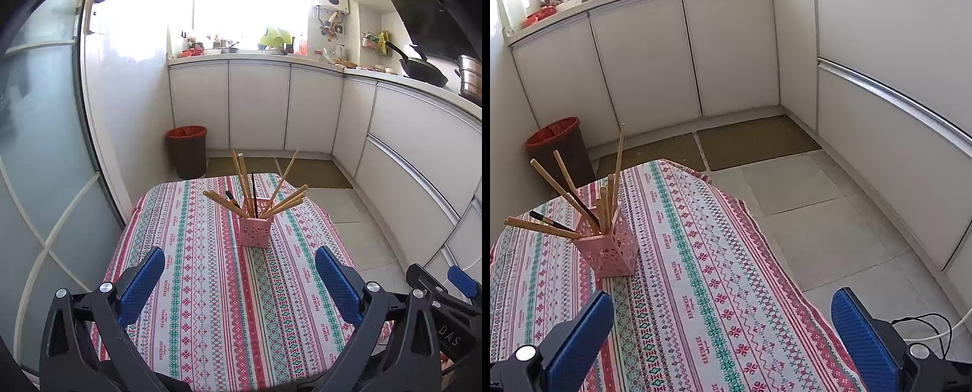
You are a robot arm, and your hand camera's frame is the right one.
is the spot at (x=734, y=309) behind the floor at (x=820, y=211) depth-wise
Answer yes or no.
no
When you look at this photo, can you tell me which of the two, the spot at (x=843, y=110) or the spot at (x=597, y=369), is positioned farther away from the camera that took it?
the spot at (x=843, y=110)
Give the depth of the spot at (x=497, y=278) relative to the camera.
17.8 inches
23 inches — is the spot at (x=494, y=128) closer than that to the camera? Answer yes or no.
no
The spot at (x=731, y=279) or the spot at (x=642, y=2), which one's closer?
the spot at (x=731, y=279)
How far does the floor at (x=820, y=211) sit from the spot at (x=731, y=279)?
22.0 inches
Distance between the spot at (x=734, y=309) and the spot at (x=843, y=110) please
30.1 inches
